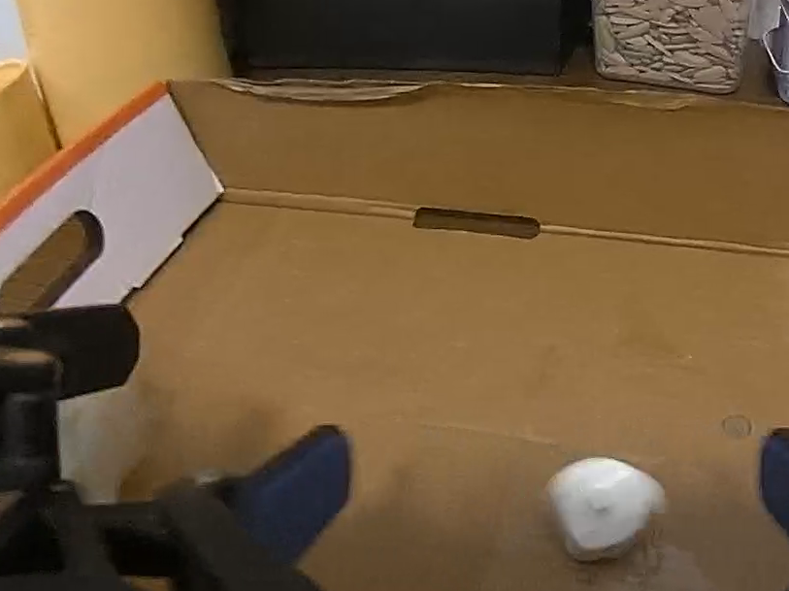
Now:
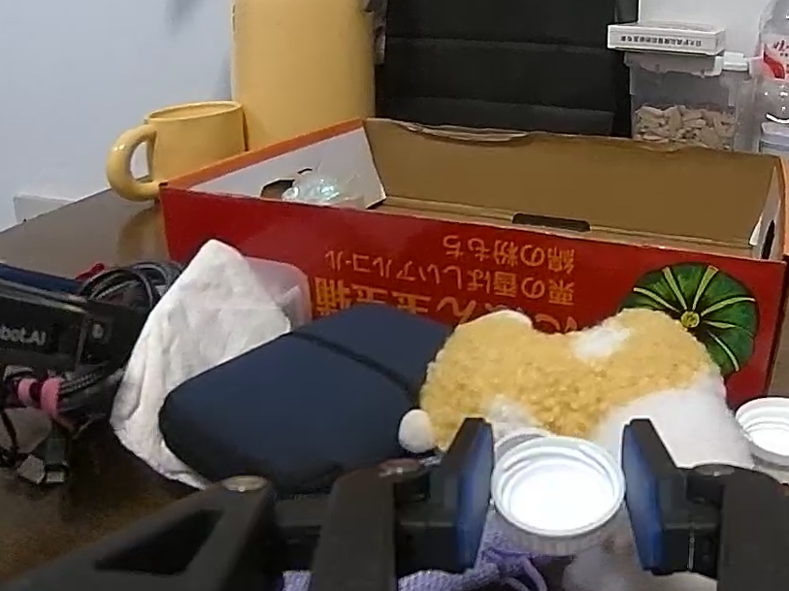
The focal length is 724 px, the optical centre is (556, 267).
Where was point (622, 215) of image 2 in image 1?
[592, 209]
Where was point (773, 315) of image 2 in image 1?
out of view
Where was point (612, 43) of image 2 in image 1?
out of view
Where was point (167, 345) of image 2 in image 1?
out of view
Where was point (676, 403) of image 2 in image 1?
out of view
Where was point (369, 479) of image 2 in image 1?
on the gripper
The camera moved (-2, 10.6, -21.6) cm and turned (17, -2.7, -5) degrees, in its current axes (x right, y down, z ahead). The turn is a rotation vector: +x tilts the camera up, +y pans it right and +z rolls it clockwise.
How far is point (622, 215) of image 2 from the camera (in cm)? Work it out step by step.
Same point in image 1: (592, 209)
Lens distortion: small
Corrected for the turn = (592, 209) rotated by (-17, 2.7, 5) degrees = (623, 431)
Parallax in y = 431 - 215 = 216 px
Pixels from centre = 431 - 267 = 164 px
Depth = (focal length * move down - pixels from centre * move ahead) / parallax = (724 * 10.6 - 164 * (-21.6)) / 216 = (7674.4 - (-3542.4)) / 216 = 11216.8 / 216 = 51.9 cm
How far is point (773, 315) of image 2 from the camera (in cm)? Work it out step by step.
Same point in image 1: out of view, so can't triangulate
Depth by eye: about 28.1 cm
